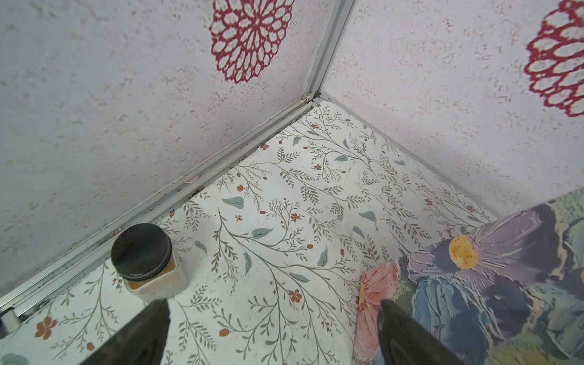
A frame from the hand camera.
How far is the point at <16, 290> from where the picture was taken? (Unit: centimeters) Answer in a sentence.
From the viewpoint of this photo, the point at <16, 290> is 21.8cm away.
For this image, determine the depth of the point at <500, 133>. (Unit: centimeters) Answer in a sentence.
The depth of the point at <500, 133> is 44.8cm.
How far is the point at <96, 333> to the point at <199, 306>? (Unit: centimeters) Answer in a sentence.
The straight-line distance between the point at <96, 333> and the point at <199, 306> is 10.1cm.
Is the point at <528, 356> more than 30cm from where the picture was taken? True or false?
False.
